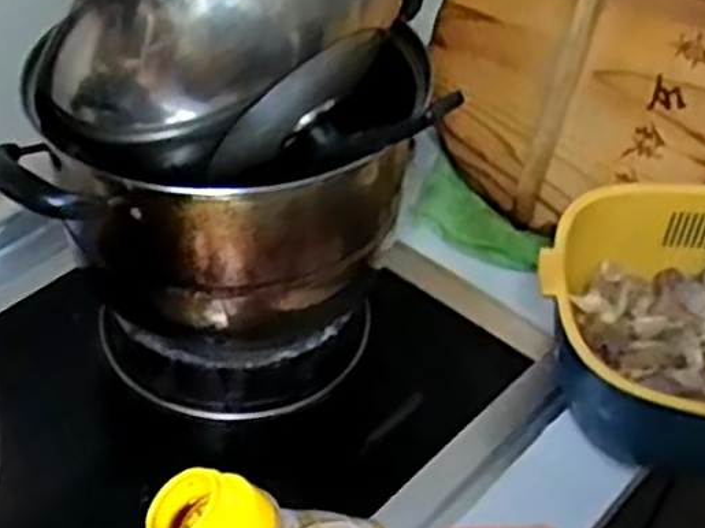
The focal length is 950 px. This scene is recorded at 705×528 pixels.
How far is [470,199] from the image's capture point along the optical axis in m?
1.00

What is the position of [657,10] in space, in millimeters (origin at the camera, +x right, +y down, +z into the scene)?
(261, -219, 863)

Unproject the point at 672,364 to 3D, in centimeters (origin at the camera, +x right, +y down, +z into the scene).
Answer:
(26.8, 8.6, 84.0)

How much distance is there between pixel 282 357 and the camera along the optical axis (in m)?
0.77

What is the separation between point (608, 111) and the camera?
36.22 inches

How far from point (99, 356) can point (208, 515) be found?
0.54m

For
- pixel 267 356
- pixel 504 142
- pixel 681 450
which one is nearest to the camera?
pixel 267 356

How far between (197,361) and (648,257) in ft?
1.39

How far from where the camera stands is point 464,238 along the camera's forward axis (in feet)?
3.22

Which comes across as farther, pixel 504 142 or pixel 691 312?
pixel 504 142

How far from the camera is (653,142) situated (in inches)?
35.68

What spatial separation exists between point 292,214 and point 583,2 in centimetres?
39.6

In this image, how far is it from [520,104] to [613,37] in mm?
107

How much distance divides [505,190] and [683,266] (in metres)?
0.19

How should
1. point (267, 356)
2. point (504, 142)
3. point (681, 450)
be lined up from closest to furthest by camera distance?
point (267, 356) < point (681, 450) < point (504, 142)

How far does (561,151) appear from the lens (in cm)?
95.6

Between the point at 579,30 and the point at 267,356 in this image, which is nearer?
the point at 267,356

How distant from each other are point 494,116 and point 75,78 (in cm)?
49.5

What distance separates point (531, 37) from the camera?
92.6 centimetres

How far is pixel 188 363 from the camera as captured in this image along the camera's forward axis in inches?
29.99

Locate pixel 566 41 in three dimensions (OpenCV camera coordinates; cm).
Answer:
(19.5, -20.5, 91.3)

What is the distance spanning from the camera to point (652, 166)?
917 mm
